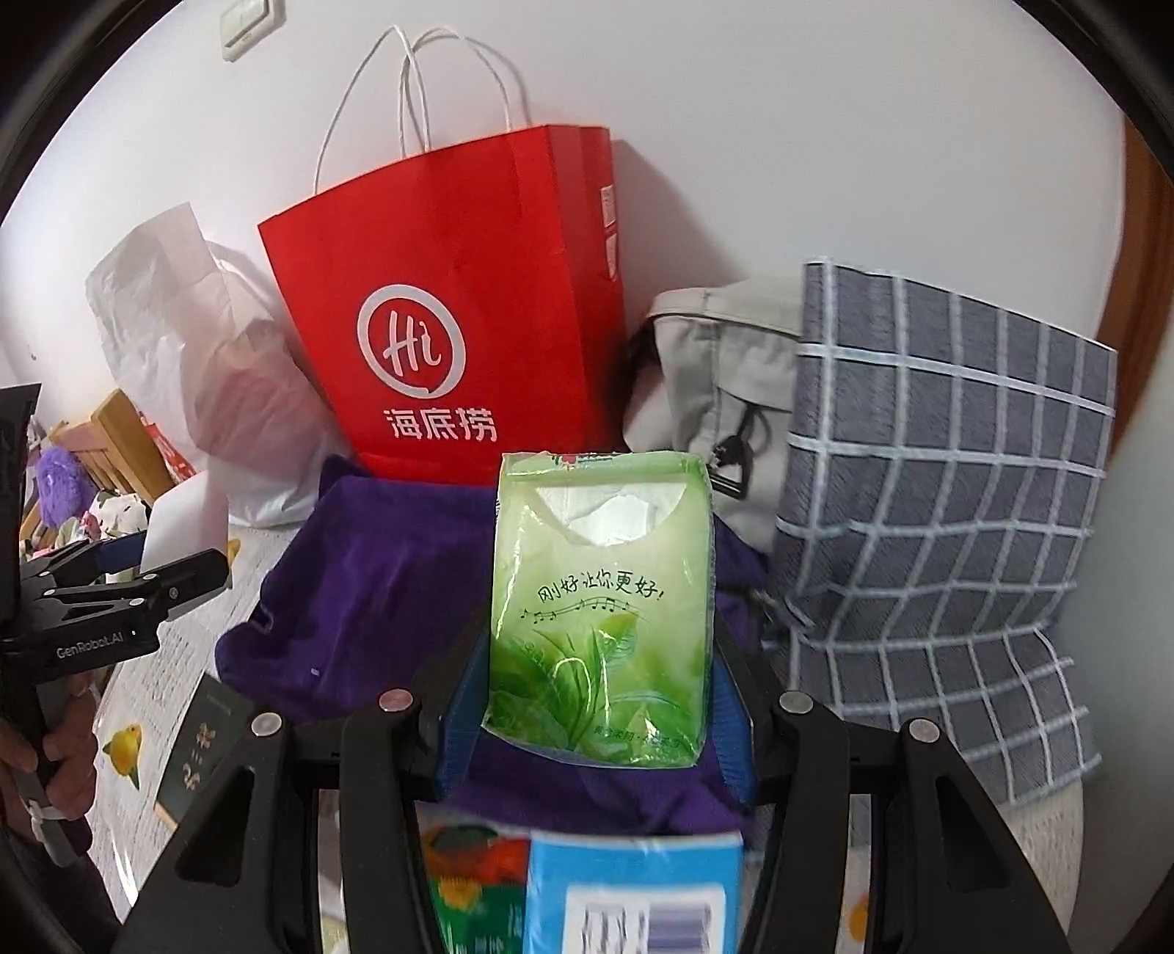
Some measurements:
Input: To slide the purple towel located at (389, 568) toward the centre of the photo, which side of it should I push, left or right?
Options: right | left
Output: left
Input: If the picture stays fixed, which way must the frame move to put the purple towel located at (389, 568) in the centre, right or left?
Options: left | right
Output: left
